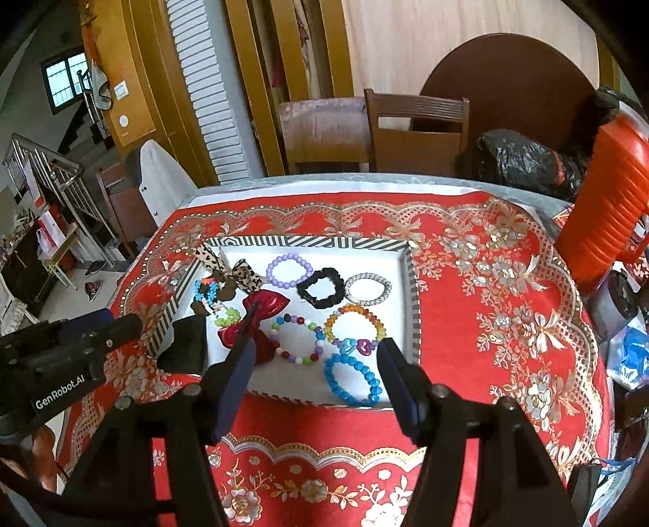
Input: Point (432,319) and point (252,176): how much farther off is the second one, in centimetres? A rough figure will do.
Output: About 86 cm further away.
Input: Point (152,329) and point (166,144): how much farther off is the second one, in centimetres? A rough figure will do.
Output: About 53 cm further away.
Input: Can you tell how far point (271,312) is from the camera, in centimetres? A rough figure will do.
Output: 32 cm from the camera.
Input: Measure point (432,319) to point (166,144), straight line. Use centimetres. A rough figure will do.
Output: Straight line: 120 cm.
